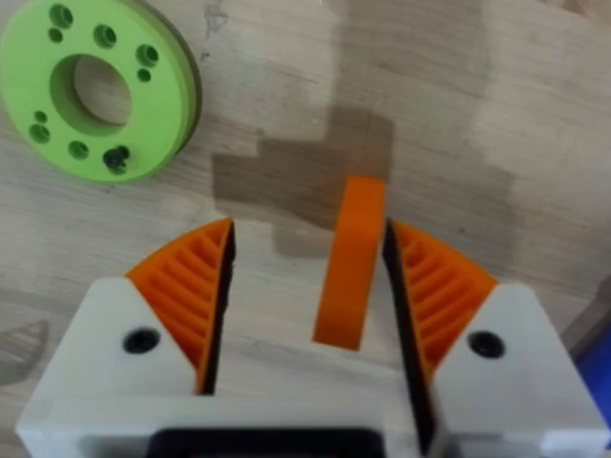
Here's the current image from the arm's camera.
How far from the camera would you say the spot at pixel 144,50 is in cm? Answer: 20.5
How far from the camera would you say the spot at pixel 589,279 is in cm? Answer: 27.5
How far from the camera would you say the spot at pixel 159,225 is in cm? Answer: 26.8
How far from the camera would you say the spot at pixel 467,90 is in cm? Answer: 22.6
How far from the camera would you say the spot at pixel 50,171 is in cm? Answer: 25.4
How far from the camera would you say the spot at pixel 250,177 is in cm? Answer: 25.1
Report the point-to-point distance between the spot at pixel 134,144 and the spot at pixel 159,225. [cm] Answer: 6.0
